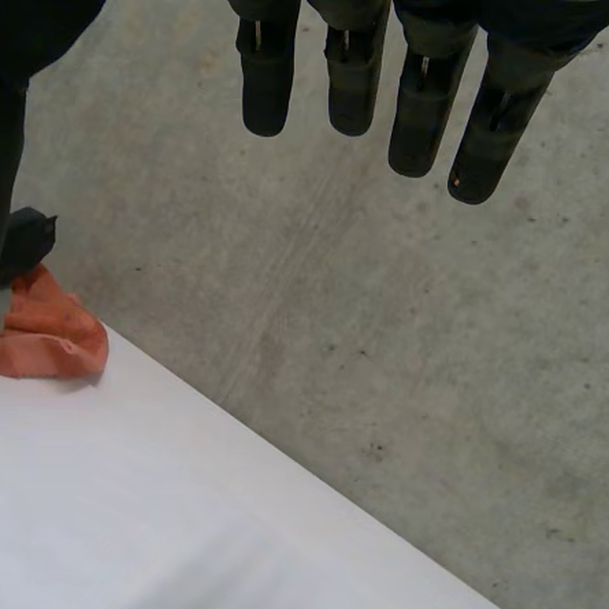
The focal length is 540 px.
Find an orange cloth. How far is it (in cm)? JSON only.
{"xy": [45, 340], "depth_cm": 54.7}
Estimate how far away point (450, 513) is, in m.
0.628
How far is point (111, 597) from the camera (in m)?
0.352
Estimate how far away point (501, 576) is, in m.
0.607
